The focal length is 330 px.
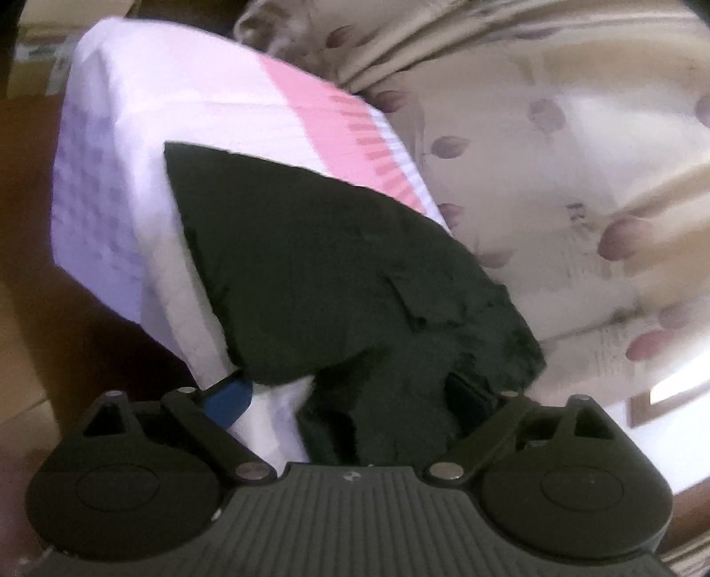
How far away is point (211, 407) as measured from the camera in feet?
0.334

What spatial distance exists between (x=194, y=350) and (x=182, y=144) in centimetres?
12.3

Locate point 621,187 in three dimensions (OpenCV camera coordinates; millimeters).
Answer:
(563, -228, 488)

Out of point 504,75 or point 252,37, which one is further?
point 252,37

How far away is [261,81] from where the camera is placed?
280mm

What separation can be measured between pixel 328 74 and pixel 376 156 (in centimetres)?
30.0

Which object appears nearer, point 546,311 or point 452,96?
point 452,96

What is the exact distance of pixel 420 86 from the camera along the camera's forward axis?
0.565m

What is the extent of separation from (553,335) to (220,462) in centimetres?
78.2

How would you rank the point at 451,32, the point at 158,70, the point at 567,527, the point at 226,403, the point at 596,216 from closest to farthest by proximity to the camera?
the point at 567,527, the point at 226,403, the point at 158,70, the point at 451,32, the point at 596,216

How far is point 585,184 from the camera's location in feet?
1.733

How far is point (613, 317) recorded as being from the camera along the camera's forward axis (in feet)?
1.875

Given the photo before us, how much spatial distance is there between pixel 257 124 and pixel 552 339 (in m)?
0.730

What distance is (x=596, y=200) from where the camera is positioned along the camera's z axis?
528mm

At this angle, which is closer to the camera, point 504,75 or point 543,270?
point 504,75

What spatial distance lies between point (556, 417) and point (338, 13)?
88.4 centimetres

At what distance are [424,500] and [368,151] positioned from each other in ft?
1.586

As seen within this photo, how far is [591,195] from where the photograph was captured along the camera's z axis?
0.529m

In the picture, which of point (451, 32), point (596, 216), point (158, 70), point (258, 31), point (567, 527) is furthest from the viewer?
point (258, 31)

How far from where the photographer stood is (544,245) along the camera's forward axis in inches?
22.96

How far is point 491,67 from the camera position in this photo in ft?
1.574

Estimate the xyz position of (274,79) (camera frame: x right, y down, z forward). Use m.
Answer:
(-0.085, -0.241, 0.303)

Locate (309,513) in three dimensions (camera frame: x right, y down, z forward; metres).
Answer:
(-0.007, 0.037, 0.048)
